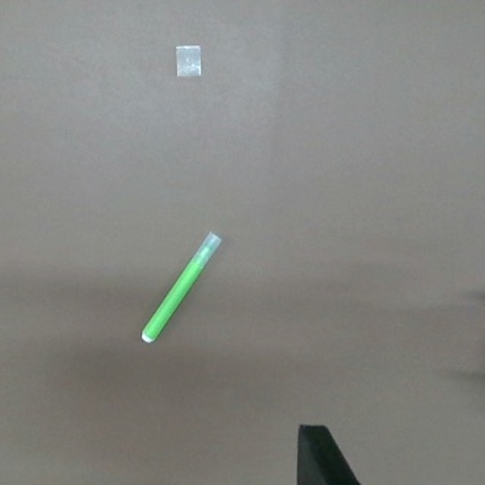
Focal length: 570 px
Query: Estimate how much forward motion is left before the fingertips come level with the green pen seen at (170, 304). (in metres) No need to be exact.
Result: It's 0.41m.
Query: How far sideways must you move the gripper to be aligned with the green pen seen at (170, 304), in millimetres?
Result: 13mm to the right to line up with the green pen seen at (170, 304).
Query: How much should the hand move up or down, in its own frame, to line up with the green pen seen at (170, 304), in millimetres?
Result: The TCP, moving up or down in the tool frame to center on the green pen seen at (170, 304), needs to go 56mm down.
